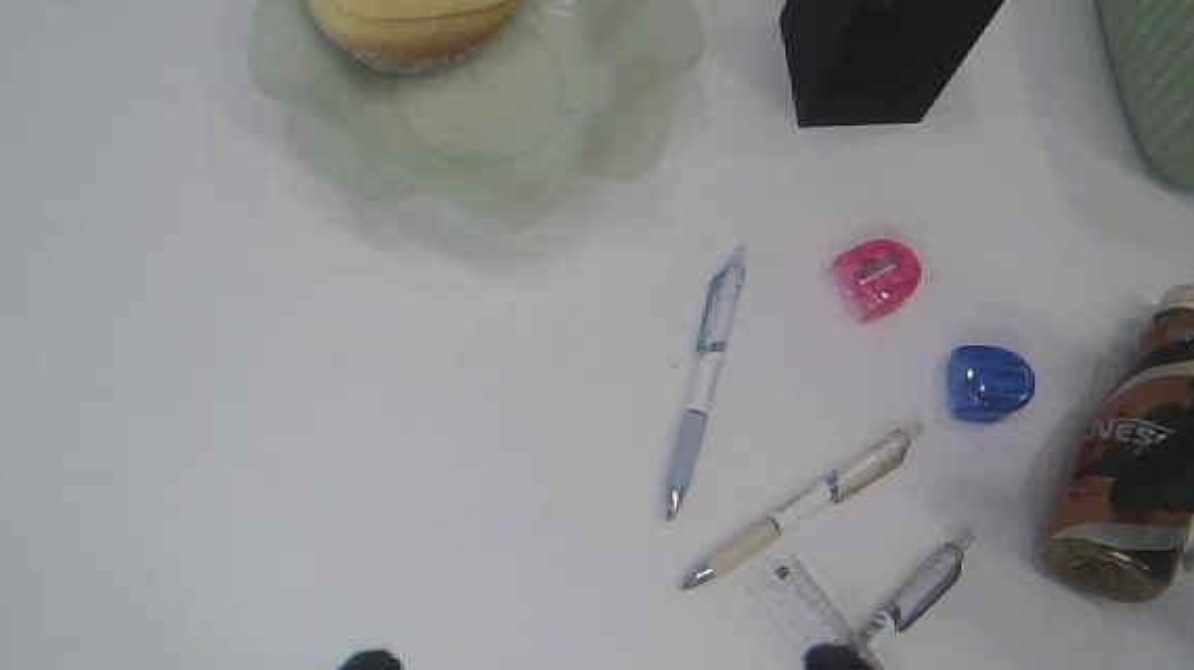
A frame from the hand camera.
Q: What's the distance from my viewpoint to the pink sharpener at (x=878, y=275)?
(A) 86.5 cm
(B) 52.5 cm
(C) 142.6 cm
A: B
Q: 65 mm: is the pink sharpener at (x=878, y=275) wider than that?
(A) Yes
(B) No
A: B
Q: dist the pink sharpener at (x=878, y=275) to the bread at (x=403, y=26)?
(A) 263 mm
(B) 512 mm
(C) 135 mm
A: A
